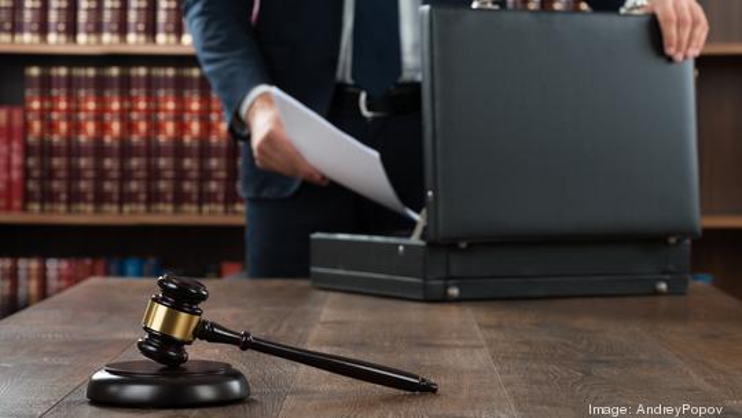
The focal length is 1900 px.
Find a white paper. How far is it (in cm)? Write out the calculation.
Pixel: (337, 153)
Opposite edges: (271, 92), (417, 220)
Size in the image = √((417 − 271)² + (220 − 92)²) = 194 px
True size ≈ 22.7 cm
Distance from the camera = focal length × true size ÷ size in the image = 1900 × 22.7 ÷ 194 = 222.3 cm
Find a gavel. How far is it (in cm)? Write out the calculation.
Pixel: (190, 325)
Opposite edges: (146, 314), (437, 388)
Size in the image = √((437 − 146)² + (388 − 314)²) = 300 px
True size ≈ 23.8 cm
Distance from the camera = focal length × true size ÷ size in the image = 1900 × 23.8 ÷ 300 = 150.7 cm
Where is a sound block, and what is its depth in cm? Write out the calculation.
Pixel: (166, 385)
Opposite edges: (88, 385), (248, 384)
Size in the image = √((248 − 88)² + (385 − 384)²) = 160 px
True size ≈ 12.5 cm
Distance from the camera = focal length × true size ÷ size in the image = 1900 × 12.5 ÷ 160 = 148.4 cm
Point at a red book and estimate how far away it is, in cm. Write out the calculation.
Pixel: (35, 135)
Opposite edges: (33, 211), (36, 66)
Size in the image = √((36 − 33)² + (211 − 66)²) = 145 px
True size ≈ 30.7 cm
Distance from the camera = focal length × true size ÷ size in the image = 1900 × 30.7 ÷ 145 = 402.3 cm
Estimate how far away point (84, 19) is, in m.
3.971
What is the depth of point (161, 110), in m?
4.028
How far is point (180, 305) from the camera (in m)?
1.502
